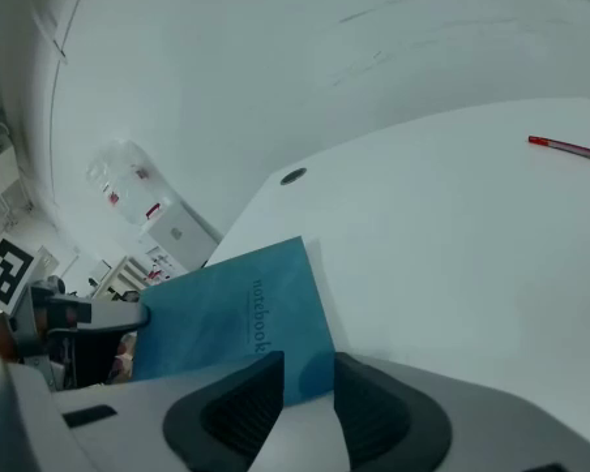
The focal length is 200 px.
Report the depth value at pixel (283, 256).
Options: 11.2 in | 7.1 in
7.1 in
How far into the scene is pixel (128, 271), counting from the camera?
Options: 191.5 in | 94.5 in | 46.6 in
94.5 in
From where this photo was taken, how far away is pixel (474, 378)?
Options: 2.5 in | 1.2 in
2.5 in
What's the z-distance of pixel (157, 320) from the camera?
Options: 7.2 in | 4.0 in | 12.8 in | 22.8 in
7.2 in
Can you tell how far pixel (230, 312) is from the camera?
Options: 12.1 in | 1.4 in | 2.9 in | 6.0 in
6.0 in
depth of pixel (231, 299)
Options: 23.6 in | 3.2 in | 6.2 in | 12.1 in
6.2 in
At what distance from the camera does pixel (278, 177) appear?
Options: 19.9 in | 10.3 in | 5.3 in
19.9 in
